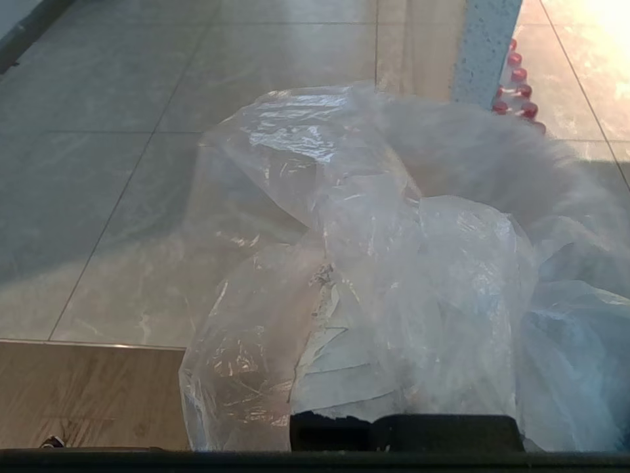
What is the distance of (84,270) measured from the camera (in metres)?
0.934

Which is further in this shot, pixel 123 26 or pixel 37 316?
pixel 123 26

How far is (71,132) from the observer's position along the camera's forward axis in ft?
4.046

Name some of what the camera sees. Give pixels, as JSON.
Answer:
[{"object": "trash bag", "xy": [395, 263]}]

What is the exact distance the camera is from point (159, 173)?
3.616 feet

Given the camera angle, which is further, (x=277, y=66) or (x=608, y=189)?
(x=277, y=66)

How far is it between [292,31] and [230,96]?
16.21 inches

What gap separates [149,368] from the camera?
0.786 metres

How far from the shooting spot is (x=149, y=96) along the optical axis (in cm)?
131.4

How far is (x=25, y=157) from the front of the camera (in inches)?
46.48

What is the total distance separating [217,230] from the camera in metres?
0.972

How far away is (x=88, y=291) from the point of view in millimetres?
900

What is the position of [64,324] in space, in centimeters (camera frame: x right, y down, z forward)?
(-48.5, 17.0, 85.8)

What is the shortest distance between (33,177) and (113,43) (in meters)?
0.657

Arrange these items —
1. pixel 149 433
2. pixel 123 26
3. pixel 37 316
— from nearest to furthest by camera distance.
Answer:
pixel 149 433
pixel 37 316
pixel 123 26

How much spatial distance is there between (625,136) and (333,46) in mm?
917

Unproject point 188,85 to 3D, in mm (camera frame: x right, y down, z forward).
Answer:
(-388, -461, 1336)

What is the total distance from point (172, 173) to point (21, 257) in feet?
1.223
